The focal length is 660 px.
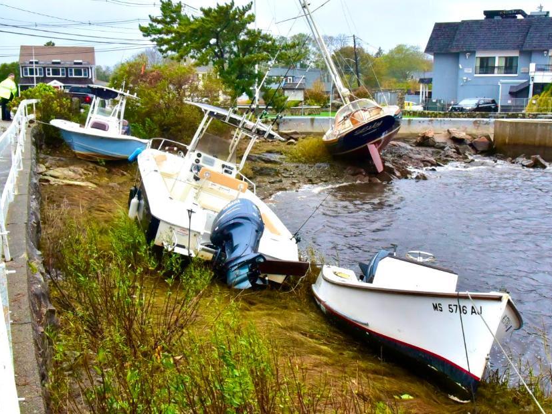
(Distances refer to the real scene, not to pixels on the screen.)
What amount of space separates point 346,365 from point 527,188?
18227mm

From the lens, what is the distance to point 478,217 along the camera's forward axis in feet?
60.2

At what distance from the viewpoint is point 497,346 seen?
9164 millimetres

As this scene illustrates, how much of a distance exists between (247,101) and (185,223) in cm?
3701

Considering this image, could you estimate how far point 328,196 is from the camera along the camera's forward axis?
70.8ft

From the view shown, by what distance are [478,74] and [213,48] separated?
3305 centimetres

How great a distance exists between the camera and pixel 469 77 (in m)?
57.6

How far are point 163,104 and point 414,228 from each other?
34.7 feet

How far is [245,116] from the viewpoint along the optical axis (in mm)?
13426

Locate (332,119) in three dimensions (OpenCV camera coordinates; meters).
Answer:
(2.91, -4.48, 33.75)

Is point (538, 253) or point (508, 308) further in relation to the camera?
point (538, 253)

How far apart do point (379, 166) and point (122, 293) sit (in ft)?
68.3

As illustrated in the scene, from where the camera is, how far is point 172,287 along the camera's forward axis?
9.51m

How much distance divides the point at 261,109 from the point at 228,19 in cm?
667

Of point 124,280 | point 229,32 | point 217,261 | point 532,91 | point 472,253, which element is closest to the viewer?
point 124,280

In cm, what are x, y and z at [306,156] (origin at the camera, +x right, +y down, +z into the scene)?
(131, -214, 2813)

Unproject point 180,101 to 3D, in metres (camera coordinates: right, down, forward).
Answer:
(-3.31, -3.64, 23.09)

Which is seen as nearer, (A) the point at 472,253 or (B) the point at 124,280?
(B) the point at 124,280

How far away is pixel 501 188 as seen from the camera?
77.8ft

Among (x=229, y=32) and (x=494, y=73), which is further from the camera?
(x=494, y=73)

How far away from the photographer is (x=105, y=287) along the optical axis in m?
6.23

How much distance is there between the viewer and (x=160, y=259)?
34.9 feet

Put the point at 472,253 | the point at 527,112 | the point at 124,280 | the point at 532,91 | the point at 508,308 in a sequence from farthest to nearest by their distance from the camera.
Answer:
1. the point at 532,91
2. the point at 527,112
3. the point at 472,253
4. the point at 508,308
5. the point at 124,280
